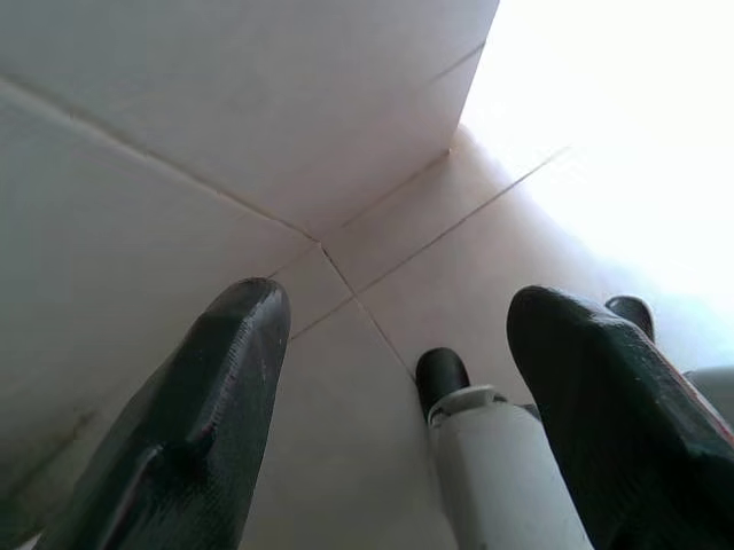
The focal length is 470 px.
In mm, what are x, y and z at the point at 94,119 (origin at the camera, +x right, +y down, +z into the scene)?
(-117, -66, 195)

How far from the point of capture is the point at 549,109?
2.152 ft

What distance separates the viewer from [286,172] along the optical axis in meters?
0.373

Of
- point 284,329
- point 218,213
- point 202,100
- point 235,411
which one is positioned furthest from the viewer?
point 218,213

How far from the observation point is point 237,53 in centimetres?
21.2

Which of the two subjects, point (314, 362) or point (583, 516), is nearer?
point (583, 516)

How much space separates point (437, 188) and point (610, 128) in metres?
0.254

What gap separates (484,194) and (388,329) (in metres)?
0.236

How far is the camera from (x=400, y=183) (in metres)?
0.664

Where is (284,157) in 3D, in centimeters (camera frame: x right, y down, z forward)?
(-6.5, -8.9, 34.7)

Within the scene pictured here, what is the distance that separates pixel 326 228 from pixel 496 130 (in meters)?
0.279

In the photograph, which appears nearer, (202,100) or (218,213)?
(202,100)

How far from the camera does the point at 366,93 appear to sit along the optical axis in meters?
0.337

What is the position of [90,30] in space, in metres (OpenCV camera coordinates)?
(-0.096, -0.084, 0.157)

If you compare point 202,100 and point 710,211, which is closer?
point 202,100

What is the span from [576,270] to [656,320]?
0.121m

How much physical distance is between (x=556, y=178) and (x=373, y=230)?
268 millimetres

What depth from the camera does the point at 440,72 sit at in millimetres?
398

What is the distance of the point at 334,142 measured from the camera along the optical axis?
1.247 ft

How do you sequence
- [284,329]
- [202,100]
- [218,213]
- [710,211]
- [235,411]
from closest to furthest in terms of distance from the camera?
[235,411]
[284,329]
[202,100]
[218,213]
[710,211]

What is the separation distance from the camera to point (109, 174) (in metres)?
0.235

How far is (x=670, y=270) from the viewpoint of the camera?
2.051 feet

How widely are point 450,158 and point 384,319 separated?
0.813ft
